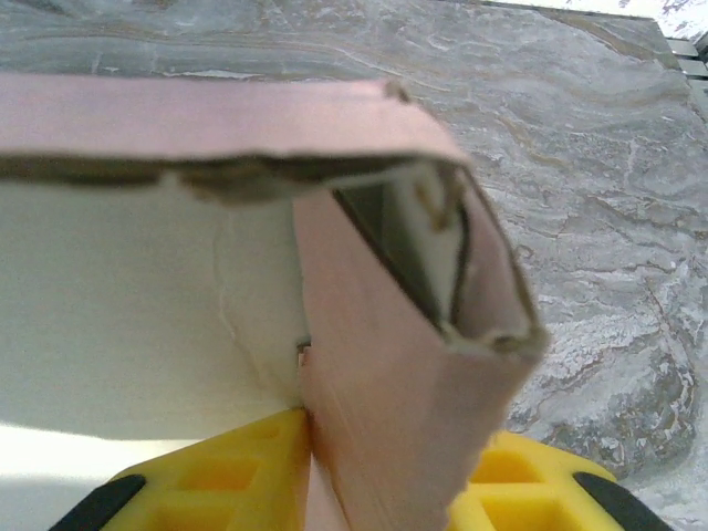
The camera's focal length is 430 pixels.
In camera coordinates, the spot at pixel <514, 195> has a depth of 329 millimeters.
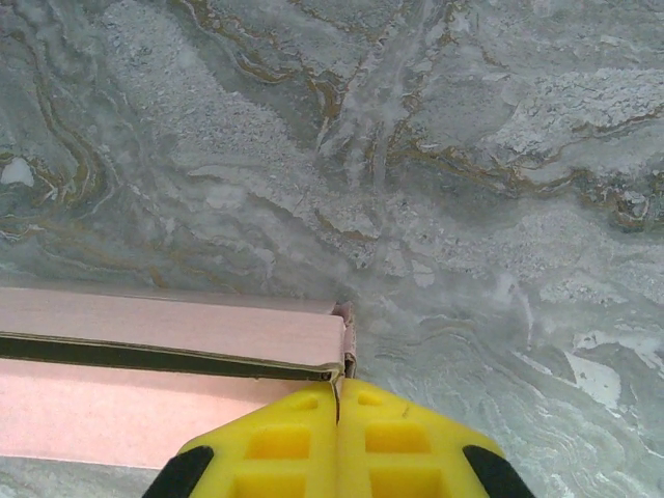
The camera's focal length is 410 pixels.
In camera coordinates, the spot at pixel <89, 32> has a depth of 258 millimeters.
